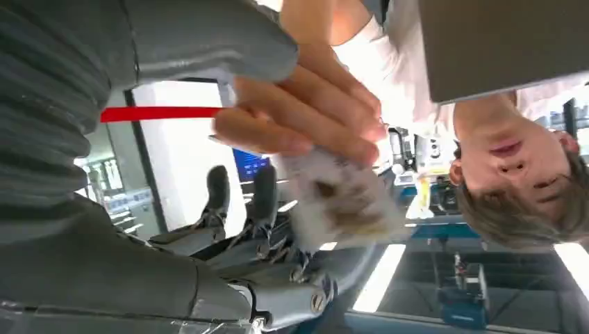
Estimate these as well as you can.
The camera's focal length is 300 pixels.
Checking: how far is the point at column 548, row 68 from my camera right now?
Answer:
The depth is 7.1 in.
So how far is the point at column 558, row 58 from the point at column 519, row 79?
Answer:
They're about 0.8 in apart.
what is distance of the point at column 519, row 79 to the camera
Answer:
Looks like 7.4 in.
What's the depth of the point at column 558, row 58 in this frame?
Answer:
Maybe 7.1 in.
